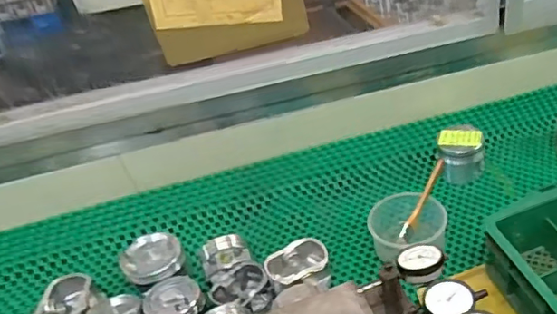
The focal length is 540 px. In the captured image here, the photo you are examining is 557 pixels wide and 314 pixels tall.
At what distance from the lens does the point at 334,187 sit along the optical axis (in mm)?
1028

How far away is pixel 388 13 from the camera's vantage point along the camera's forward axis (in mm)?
2000

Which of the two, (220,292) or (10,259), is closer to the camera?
(220,292)

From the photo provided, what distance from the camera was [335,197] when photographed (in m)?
1.013

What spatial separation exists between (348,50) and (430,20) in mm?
157

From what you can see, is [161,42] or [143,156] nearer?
[161,42]

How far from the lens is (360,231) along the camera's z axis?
3.078ft

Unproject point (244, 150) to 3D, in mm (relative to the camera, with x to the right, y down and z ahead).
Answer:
(-53, -9, 1029)

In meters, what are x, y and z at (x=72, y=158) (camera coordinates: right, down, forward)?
(-0.377, 0.011, 1.163)

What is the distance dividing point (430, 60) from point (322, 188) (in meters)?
0.311

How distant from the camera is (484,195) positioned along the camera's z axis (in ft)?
3.111

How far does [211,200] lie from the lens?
1.021 meters

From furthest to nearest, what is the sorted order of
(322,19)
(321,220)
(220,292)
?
(322,19) → (321,220) → (220,292)

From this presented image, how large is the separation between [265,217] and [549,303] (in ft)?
1.784

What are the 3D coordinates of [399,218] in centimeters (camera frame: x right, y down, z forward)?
(21.3, 10.6, 93.3)

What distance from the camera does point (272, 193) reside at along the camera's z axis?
1.033 meters

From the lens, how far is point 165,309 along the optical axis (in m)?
0.821

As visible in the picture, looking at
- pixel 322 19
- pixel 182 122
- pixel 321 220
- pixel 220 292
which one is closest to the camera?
pixel 220 292

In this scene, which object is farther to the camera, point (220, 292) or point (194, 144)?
point (194, 144)

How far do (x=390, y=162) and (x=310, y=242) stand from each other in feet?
0.910

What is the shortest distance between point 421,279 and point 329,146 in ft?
1.637

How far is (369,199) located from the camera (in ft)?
3.332

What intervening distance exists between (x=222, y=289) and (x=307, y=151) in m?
0.319
